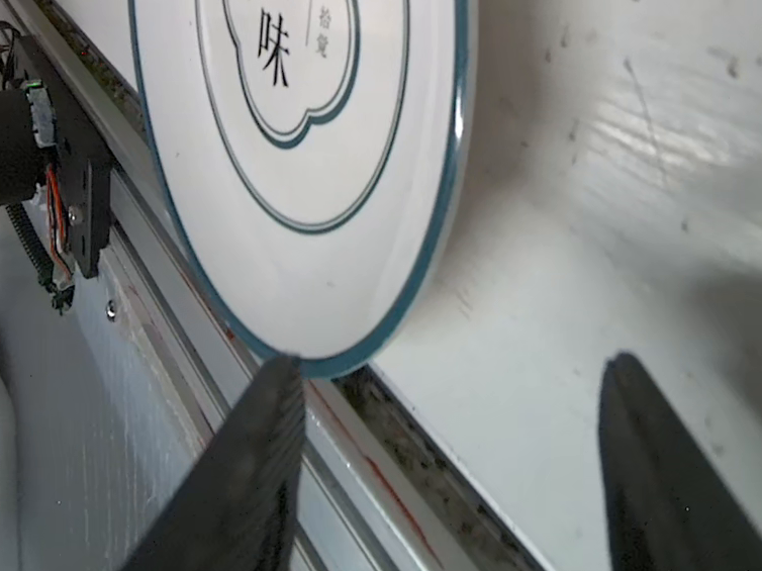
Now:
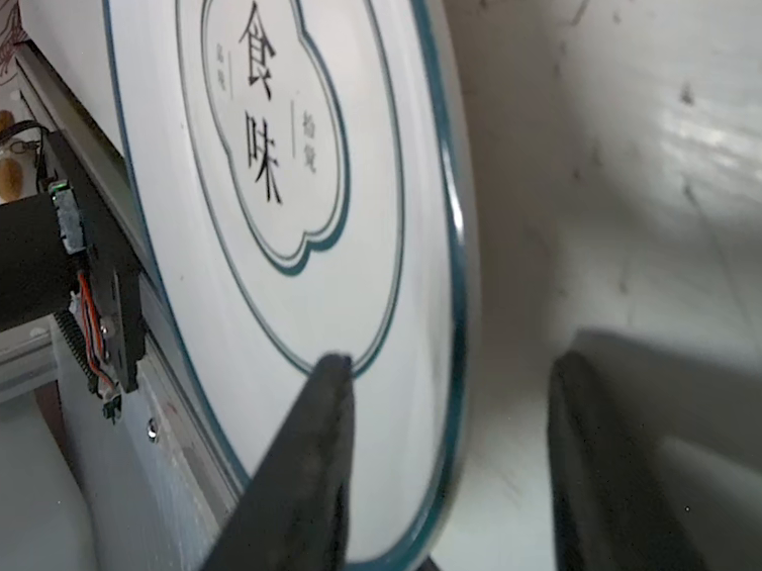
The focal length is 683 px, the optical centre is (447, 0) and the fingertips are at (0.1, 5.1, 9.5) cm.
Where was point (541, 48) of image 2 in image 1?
out of view
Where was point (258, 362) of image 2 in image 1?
[242, 222]
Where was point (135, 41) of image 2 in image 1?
out of view
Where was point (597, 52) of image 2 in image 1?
out of view
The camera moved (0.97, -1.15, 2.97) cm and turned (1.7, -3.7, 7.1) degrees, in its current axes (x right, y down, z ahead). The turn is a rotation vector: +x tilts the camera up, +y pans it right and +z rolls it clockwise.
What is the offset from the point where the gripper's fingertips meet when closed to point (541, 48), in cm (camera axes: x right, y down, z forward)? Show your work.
In image 1: out of view, so can't triangulate
Depth: about 9.0 cm
Right of the camera = (x - centre x) * depth / focal length = (541 - 447) * 9.0 / 683 = 1.2 cm
Down from the camera = (y - centre y) * depth / focal length = (48 - 0) * 9.0 / 683 = 0.6 cm
Offset = (right, down, depth) - fingertips = (1.2, 0.6, 9.0) - (0.1, 5.1, 9.5) = (1.1, -4.5, -0.5) cm
Between the fingers? no
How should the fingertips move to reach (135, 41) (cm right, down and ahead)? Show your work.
In image 1: out of view, so can't triangulate
Depth: about 21.8 cm
Right of the camera = (x - centre x) * depth / focal length = (135 - 447) * 21.8 / 683 = -10.0 cm
Down from the camera = (y - centre y) * depth / focal length = (41 - 0) * 21.8 / 683 = 1.3 cm
Offset = (right, down, depth) - fingertips = (-10.0, 1.3, 21.8) - (0.1, 5.1, 9.5) = (-10.1, -3.8, 12.3) cm
Between the fingers? no
